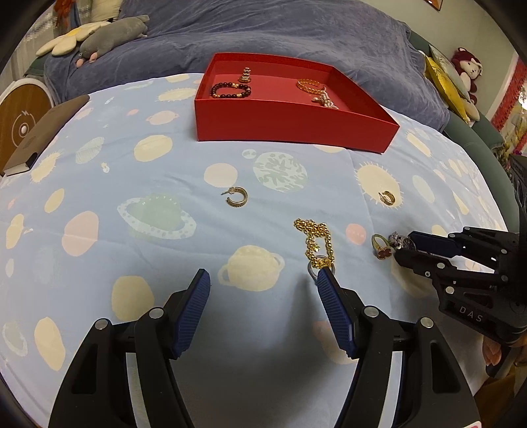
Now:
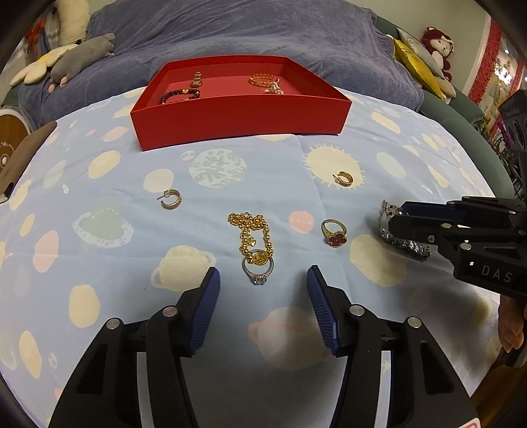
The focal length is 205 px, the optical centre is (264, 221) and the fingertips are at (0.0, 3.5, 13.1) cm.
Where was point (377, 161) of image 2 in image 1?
[412, 183]
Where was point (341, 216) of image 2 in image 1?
[385, 232]
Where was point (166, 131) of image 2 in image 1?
[228, 126]
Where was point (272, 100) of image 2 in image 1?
[328, 114]
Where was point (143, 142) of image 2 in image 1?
[201, 132]
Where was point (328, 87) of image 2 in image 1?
[377, 107]
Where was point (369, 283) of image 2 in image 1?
[404, 294]
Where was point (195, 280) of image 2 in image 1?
[265, 280]
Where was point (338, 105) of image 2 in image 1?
[387, 128]
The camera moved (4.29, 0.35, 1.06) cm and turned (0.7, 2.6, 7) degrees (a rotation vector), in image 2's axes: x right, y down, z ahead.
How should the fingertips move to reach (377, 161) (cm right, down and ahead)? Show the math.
In image 1: (412, 183)
Lens distortion: too large to triangulate
Depth by eye ≈ 21.9 cm
Right of the camera ≈ 14.0 cm
Down from the camera ≈ -7.5 cm
Offset = (right, down, depth) − fingertips = (14.0, -7.5, 21.9) − (0.0, 3.5, 13.1) = (14.0, -11.0, 8.8) cm
Between the fingers? no
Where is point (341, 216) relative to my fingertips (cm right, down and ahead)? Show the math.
In image 1: (385, 232)
Lens distortion: too large to triangulate
Depth by eye ≈ 16.2 cm
Right of the camera ≈ 6.4 cm
Down from the camera ≈ -0.4 cm
Offset = (right, down, depth) − fingertips = (6.4, -0.4, 16.2) − (0.0, 3.5, 13.1) = (6.4, -3.9, 3.1) cm
Between the fingers? no
